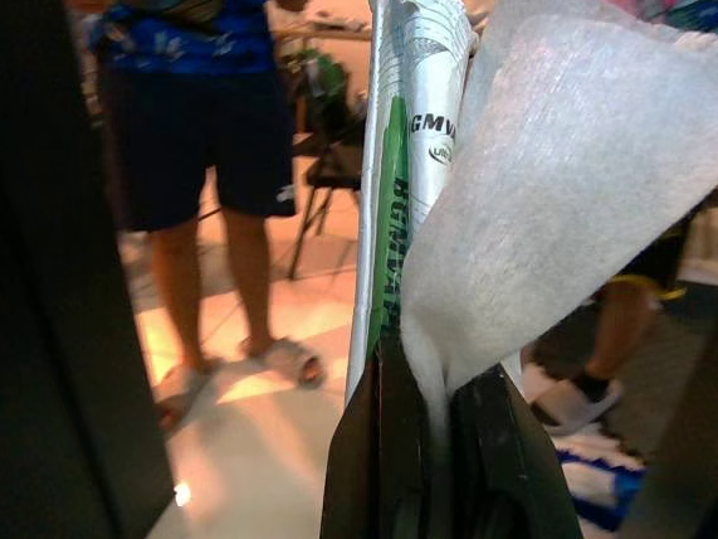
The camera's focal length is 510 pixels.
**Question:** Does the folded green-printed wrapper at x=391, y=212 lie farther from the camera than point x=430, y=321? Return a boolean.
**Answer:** True

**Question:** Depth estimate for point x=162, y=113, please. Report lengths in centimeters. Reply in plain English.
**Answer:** Measured from the camera, point x=162, y=113 is 90.0 centimeters away.

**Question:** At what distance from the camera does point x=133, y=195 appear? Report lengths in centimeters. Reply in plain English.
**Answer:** Point x=133, y=195 sits 92.9 centimeters from the camera.

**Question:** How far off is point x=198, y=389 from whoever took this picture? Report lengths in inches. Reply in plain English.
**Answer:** Relative to the camera, point x=198, y=389 sits at a depth of 48.5 inches.

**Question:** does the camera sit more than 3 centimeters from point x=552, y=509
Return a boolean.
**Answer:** True

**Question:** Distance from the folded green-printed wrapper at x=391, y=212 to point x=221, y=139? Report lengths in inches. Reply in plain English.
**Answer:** The folded green-printed wrapper at x=391, y=212 lies at a distance from point x=221, y=139 of about 36.0 inches.

